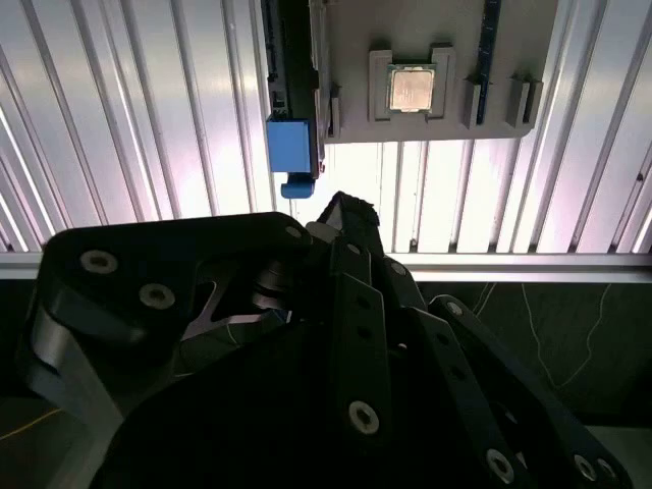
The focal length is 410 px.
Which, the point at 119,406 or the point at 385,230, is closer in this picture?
the point at 119,406

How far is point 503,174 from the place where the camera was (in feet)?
1.22

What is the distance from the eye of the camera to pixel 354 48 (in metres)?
0.31

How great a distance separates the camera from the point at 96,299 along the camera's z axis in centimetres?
6.6

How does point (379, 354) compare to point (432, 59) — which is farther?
point (432, 59)

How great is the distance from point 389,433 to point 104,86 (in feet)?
1.27

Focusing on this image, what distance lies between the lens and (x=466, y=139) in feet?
1.14

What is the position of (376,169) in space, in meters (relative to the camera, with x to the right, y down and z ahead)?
(0.048, -0.068, 0.375)

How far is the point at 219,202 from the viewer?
0.40 m

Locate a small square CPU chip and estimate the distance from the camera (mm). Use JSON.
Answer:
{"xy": [411, 86], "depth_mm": 314}

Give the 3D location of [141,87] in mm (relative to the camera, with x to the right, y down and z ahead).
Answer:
(-158, -134, 346)

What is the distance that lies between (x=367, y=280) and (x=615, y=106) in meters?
0.35

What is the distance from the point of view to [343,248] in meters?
0.12

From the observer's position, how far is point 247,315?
0.342 feet

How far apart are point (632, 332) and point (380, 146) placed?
66.67 inches

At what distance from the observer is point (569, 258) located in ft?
1.35

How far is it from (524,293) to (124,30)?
4.878 feet
